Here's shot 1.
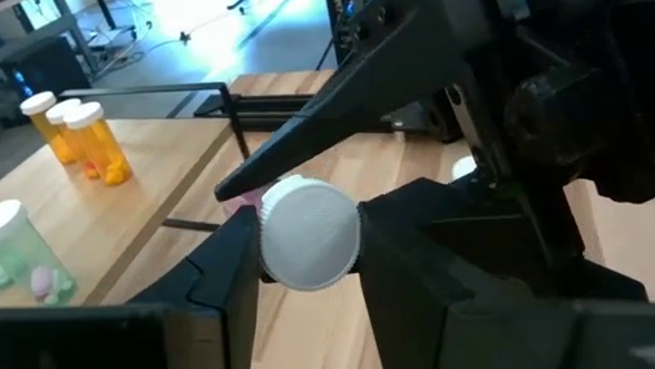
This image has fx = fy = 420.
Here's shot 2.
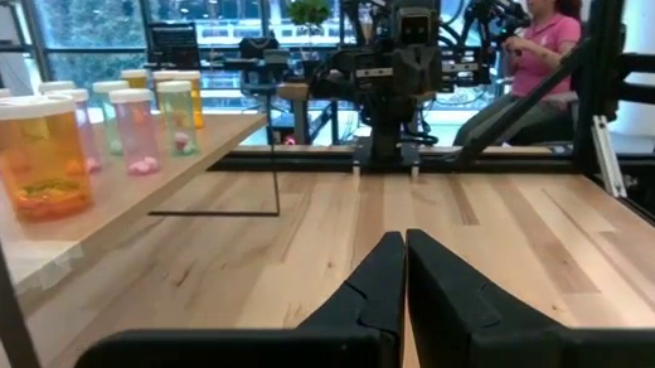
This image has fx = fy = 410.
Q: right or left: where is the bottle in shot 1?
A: left
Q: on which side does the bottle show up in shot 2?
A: left
